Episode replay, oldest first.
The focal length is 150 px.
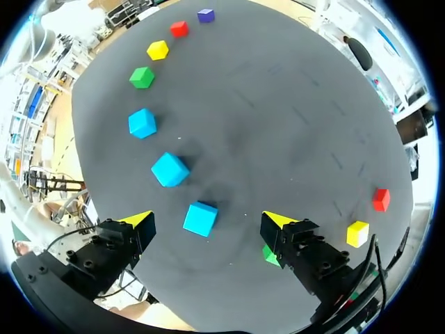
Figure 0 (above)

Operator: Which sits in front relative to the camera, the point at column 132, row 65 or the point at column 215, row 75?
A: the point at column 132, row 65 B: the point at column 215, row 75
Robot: B
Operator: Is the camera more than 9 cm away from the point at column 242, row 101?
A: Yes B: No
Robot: A
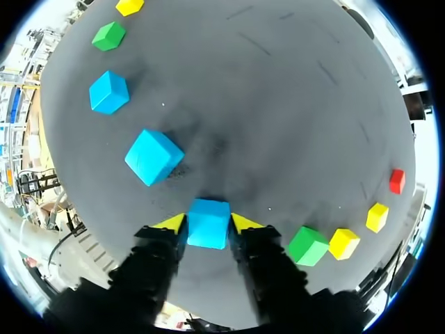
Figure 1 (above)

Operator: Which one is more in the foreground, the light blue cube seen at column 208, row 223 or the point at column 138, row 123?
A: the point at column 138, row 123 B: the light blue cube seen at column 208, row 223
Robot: B
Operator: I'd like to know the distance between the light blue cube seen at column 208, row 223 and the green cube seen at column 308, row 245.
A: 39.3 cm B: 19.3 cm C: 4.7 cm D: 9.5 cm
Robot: D
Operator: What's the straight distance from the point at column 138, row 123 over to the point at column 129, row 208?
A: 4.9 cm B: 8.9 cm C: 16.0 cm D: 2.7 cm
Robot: B
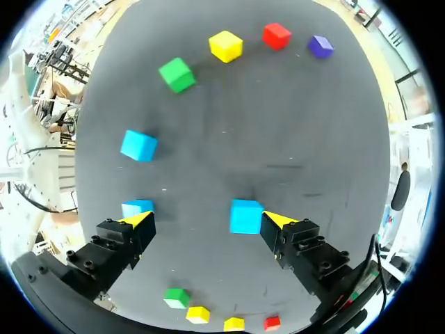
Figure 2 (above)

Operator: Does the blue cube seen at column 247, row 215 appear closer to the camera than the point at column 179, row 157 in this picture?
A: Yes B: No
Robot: A
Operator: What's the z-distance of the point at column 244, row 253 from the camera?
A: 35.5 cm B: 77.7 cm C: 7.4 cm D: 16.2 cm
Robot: D
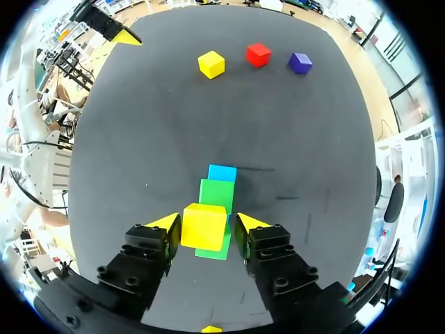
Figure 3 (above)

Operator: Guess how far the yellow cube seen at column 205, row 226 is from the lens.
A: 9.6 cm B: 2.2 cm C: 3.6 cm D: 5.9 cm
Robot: A
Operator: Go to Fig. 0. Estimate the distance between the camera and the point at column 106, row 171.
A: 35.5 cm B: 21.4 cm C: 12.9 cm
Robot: B
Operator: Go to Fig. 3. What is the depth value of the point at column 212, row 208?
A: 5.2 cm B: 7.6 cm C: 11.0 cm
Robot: C
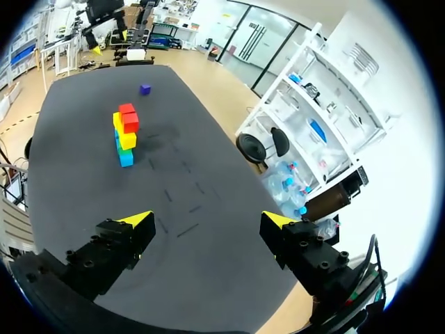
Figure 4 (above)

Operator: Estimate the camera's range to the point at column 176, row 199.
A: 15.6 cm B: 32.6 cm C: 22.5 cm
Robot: B
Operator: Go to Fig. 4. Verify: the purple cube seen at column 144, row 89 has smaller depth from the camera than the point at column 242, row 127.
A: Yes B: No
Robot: A
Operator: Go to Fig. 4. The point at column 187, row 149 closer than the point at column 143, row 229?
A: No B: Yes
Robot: A
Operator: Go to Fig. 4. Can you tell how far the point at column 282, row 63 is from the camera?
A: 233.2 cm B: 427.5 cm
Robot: A
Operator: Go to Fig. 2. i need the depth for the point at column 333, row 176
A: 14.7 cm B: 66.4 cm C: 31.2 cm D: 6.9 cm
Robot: A
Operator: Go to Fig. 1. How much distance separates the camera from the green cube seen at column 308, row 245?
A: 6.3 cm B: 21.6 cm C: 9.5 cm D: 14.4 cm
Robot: C
